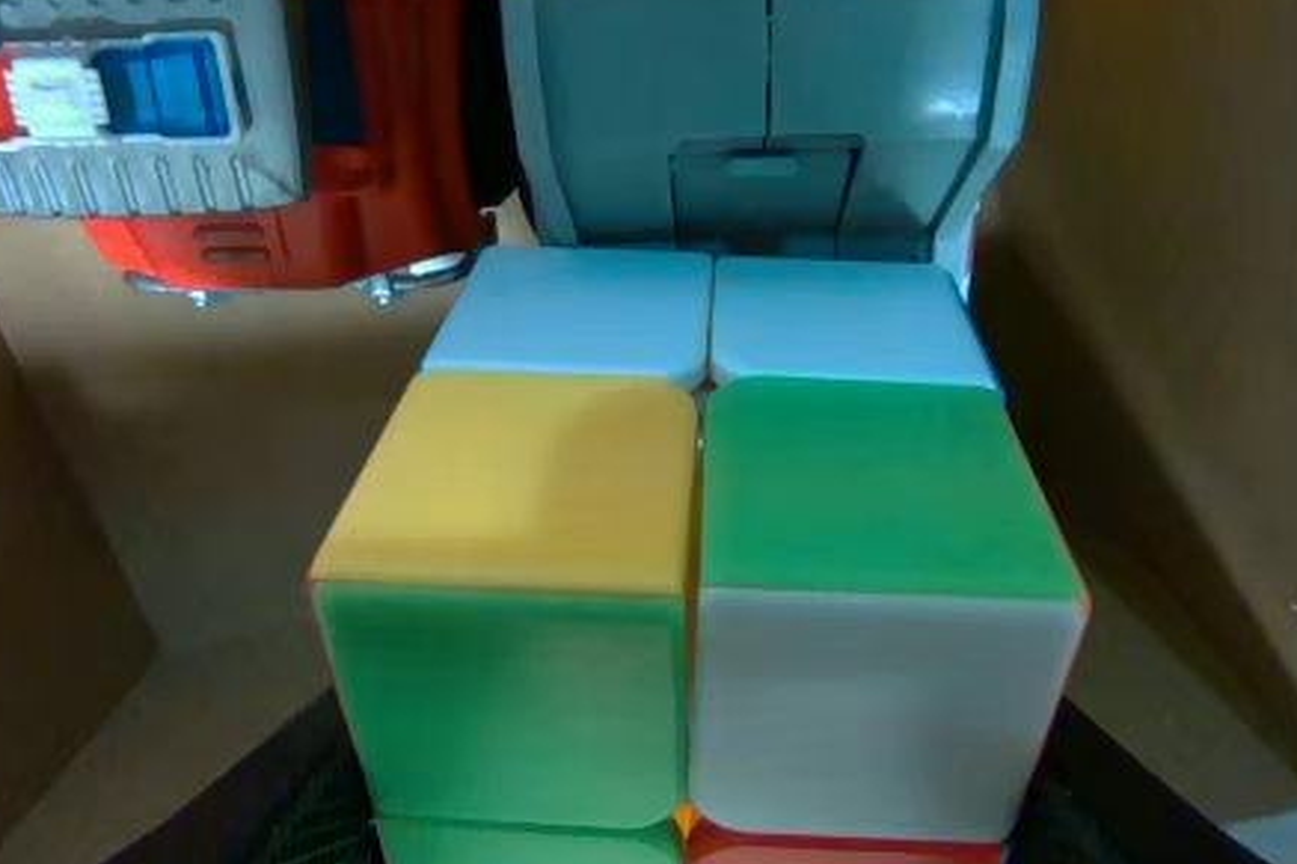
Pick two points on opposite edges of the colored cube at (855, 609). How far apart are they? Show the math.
Real size ~ 2.3 cm
Edge pixels: (702, 603), (1084, 619)
Size in pixels = sqrt((1084 - 702)**2 + (619 - 603)**2) = 382 px
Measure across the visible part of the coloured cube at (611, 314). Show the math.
Real size ~ 2.2 cm
Edge pixels: (456, 303), (708, 321)
Size in pixels = sqrt((708 - 456)**2 + (321 - 303)**2) = 253 px
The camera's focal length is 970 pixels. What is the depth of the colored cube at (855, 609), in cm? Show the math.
Distance from the camera = focal length * real size / size in pixels = 970 * 2.3 / 382 = 5.8 cm
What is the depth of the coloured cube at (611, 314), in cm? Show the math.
Distance from the camera = focal length * real size / size in pixels = 970 * 2.2 / 253 = 8.4 cm
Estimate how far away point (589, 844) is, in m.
0.07
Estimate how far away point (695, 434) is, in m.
0.07
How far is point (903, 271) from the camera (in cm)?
8.7
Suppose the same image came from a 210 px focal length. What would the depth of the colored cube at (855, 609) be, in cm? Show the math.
Distance from the camera = focal length * real size / size in pixels = 210 * 2.3 / 382 = 1.3 cm
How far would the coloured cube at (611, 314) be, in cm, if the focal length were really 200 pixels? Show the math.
Distance from the camera = focal length * real size / size in pixels = 200 * 2.2 / 253 = 1.7 cm
